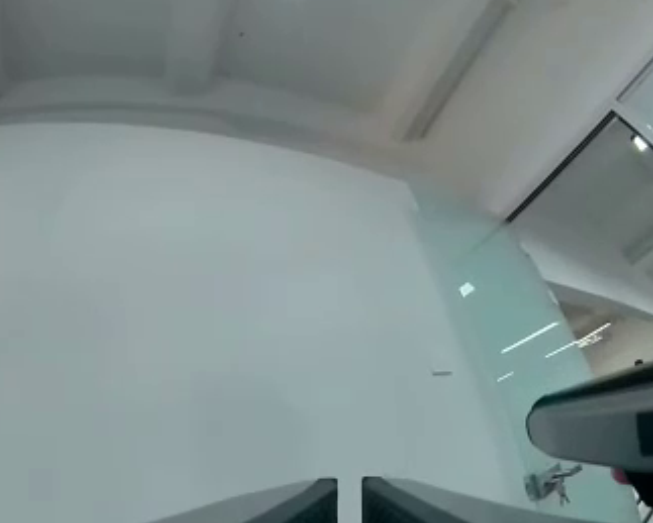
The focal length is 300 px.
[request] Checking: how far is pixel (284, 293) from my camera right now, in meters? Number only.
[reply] 0.910
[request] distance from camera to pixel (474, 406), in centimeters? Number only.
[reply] 85.7
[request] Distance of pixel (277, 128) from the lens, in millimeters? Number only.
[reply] 1994
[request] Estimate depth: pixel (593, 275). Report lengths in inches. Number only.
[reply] 108.9
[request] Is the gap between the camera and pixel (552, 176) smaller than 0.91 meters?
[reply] No.
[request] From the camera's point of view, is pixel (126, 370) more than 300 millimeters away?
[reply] Yes.
